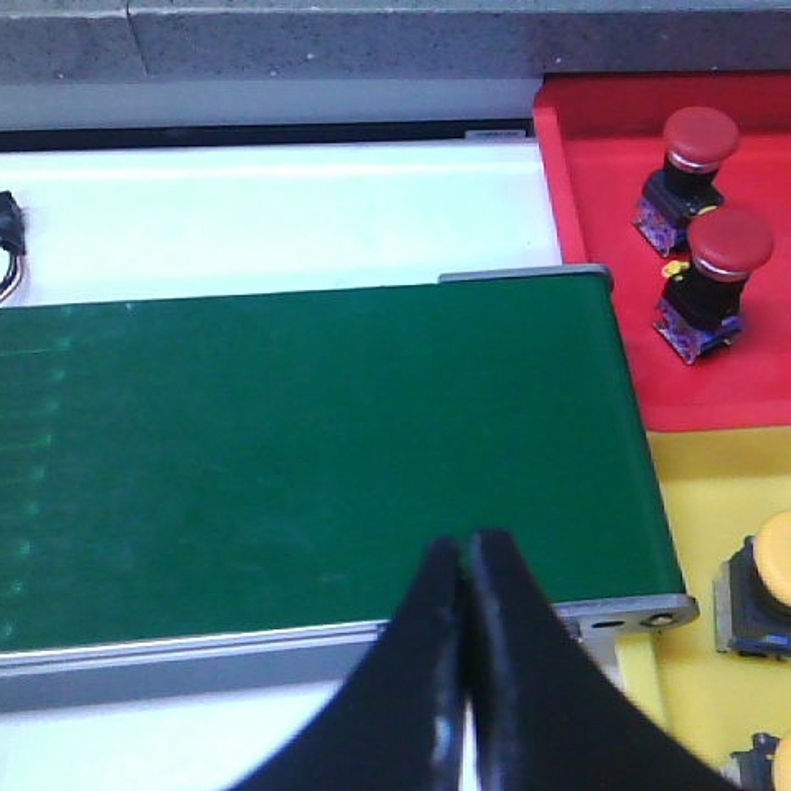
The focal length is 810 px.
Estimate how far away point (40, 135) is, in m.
0.506
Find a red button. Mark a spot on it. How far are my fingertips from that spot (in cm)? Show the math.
Where the fingertips would meet: pixel (483, 599), depth ≈ 11.7 cm
Red button: pixel (701, 135), depth ≈ 40.8 cm
Ahead = object depth − fingertip depth = 40.8 − 11.7 = 29.1 cm
Right of the fingertips ≈ 11.6 cm
Down from the fingertips ≈ -15.2 cm
Distance = √(ahead² + right² + down²) = √(29.1² + 11.6² + (-15.2)²) = 34.8 cm
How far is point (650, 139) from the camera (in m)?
0.519
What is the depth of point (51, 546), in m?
0.290
